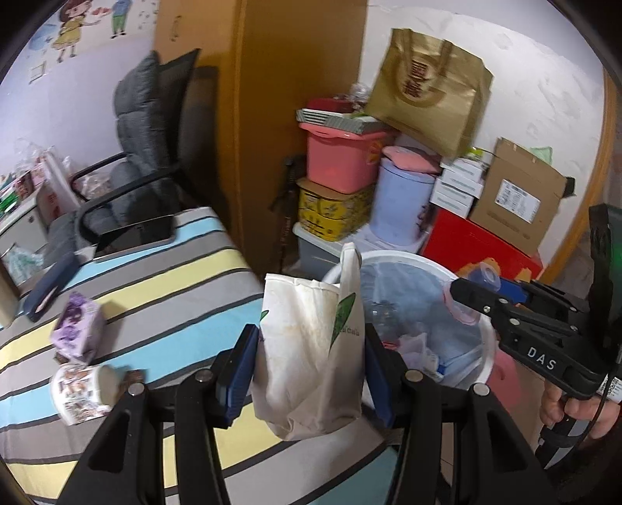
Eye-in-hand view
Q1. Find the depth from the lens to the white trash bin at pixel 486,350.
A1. Along the camera's viewing axis, the white trash bin at pixel 486,350 is 0.217 meters out.

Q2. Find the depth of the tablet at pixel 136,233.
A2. Along the camera's viewing axis, the tablet at pixel 136,233 is 0.318 meters out.

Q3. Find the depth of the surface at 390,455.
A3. Along the camera's viewing axis, the surface at 390,455 is 0.144 meters out.

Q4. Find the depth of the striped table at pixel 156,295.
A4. Along the camera's viewing axis, the striped table at pixel 156,295 is 0.247 meters out.

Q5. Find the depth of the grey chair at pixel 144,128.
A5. Along the camera's viewing axis, the grey chair at pixel 144,128 is 0.340 meters out.

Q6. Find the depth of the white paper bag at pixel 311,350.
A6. Along the camera's viewing axis, the white paper bag at pixel 311,350 is 0.098 meters out.

